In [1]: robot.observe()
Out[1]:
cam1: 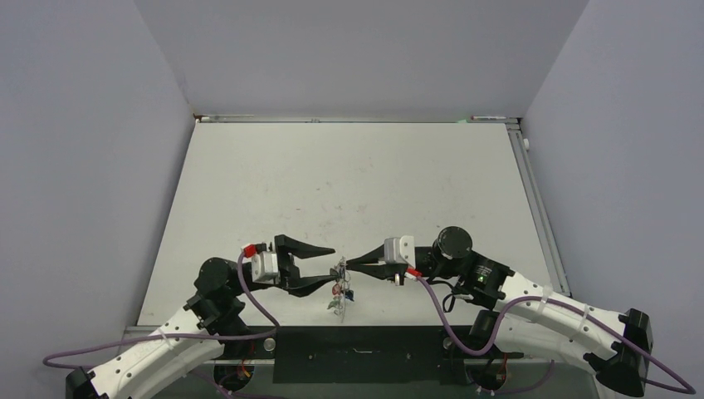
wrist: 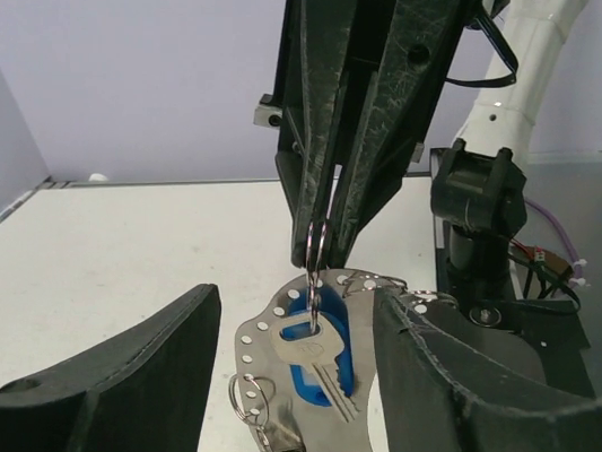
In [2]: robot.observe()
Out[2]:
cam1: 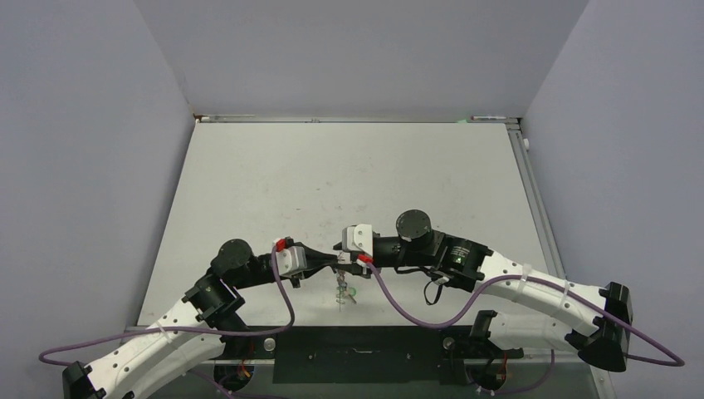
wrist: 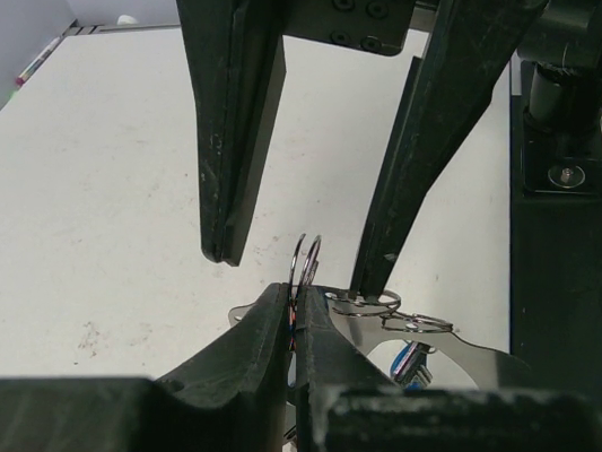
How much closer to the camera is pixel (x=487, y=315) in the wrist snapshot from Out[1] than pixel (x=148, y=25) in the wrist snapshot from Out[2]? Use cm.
37 centimetres

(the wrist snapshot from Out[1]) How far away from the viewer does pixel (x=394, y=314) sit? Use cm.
11 centimetres

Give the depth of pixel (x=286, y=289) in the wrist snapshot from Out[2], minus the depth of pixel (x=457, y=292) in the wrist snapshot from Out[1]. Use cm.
-39 centimetres

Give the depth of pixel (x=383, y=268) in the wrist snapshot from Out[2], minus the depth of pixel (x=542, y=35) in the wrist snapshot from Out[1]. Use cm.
-32 centimetres

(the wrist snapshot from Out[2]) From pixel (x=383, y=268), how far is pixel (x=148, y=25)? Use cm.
87 centimetres

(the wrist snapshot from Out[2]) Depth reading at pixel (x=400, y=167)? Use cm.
11 centimetres

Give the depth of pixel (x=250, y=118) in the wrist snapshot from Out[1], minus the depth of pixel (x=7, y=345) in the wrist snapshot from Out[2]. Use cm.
38 centimetres

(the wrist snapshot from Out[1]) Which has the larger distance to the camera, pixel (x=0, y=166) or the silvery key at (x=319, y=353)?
Pixel (x=0, y=166)

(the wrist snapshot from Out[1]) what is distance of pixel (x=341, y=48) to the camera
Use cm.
17 centimetres

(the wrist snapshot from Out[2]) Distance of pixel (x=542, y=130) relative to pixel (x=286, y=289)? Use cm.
42 centimetres

